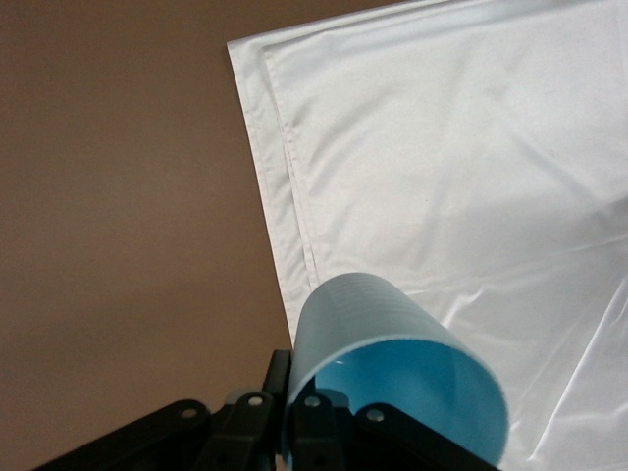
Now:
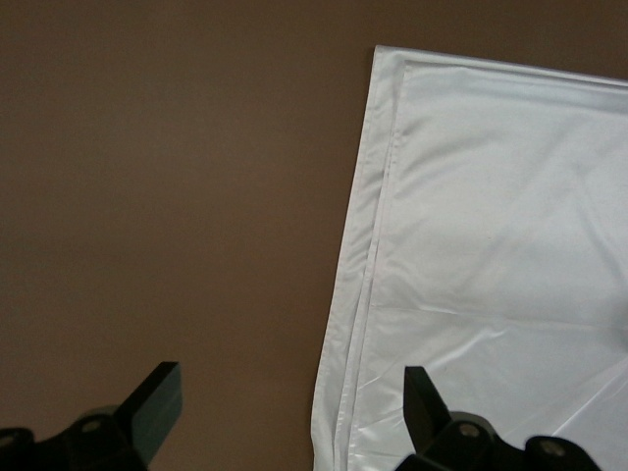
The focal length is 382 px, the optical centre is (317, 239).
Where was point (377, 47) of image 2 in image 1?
[228, 45]
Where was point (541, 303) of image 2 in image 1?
[508, 248]
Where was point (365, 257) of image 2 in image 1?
[304, 268]
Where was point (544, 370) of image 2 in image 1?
[537, 316]
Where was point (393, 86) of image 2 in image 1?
[264, 79]
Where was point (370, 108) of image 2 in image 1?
[248, 111]
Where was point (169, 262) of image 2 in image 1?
[107, 345]
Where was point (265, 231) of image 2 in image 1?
[191, 278]
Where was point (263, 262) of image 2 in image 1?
[202, 311]
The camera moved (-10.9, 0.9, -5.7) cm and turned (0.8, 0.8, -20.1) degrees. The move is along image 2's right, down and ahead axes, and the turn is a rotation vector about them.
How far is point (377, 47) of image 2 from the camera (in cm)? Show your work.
In image 1: (228, 45)
Lens distortion: small
With the camera's turn undone = (228, 45) rotated by (-0.8, -0.8, 20.1) degrees = (294, 32)
Disparity in x = 294 − 377 = -83 px
Pixels from centre = 294 − 317 = -23 px
Depth = (focal length × move right − pixels from centre × move ahead) ÷ disparity = (382 × (-10.9) − (-23) × (-5.7)) ÷ (-83) = (-4163.8 − 131.1) ÷ (-83) = -4294.9 ÷ (-83) = 51.7 cm
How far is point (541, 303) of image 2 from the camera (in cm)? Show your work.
In image 1: (508, 248)
Lens distortion: small
With the camera's turn undone = (508, 248) rotated by (-0.8, -0.8, 20.1) degrees = (486, 317)
Disparity in x = 486 − 541 = -55 px
Pixels from centre = 486 − 317 = 169 px
Depth = (focal length × move right − pixels from centre × move ahead) ÷ disparity = (382 × (-10.9) − 169 × (-5.7)) ÷ (-55) = (-4163.8 − (-963.3)) ÷ (-55) = -3200.5 ÷ (-55) = 58.2 cm
